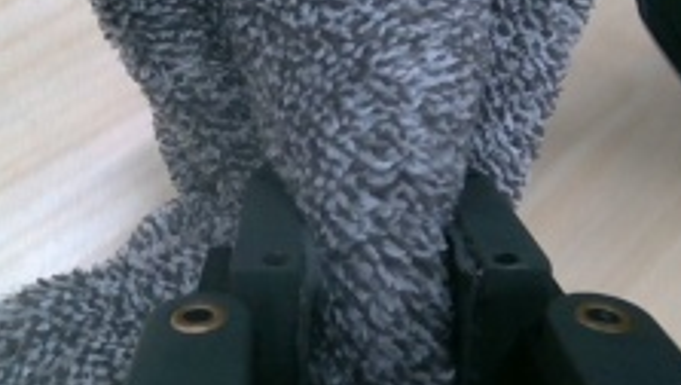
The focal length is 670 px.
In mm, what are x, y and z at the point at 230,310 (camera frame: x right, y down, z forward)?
(-12, 13, 72)

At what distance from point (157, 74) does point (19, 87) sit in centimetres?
9.0

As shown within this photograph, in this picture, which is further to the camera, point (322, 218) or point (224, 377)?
point (322, 218)

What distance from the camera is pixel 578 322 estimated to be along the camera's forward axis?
0.073 meters

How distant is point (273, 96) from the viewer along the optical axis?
0.300ft

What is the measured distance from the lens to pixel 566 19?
0.110 metres

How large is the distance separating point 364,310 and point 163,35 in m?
0.056

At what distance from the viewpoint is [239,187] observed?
127mm

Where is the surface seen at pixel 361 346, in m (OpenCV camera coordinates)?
(0.003, 0.019, 0.084)

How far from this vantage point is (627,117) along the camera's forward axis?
0.227m

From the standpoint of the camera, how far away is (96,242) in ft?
0.562

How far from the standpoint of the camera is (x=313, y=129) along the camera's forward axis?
8.8 centimetres

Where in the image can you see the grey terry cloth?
(325, 35)

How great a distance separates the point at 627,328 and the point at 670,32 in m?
0.072

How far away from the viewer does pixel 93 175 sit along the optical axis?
6.97 inches

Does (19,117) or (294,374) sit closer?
(294,374)

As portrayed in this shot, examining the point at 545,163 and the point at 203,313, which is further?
the point at 545,163

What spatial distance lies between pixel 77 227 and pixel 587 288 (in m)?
0.147
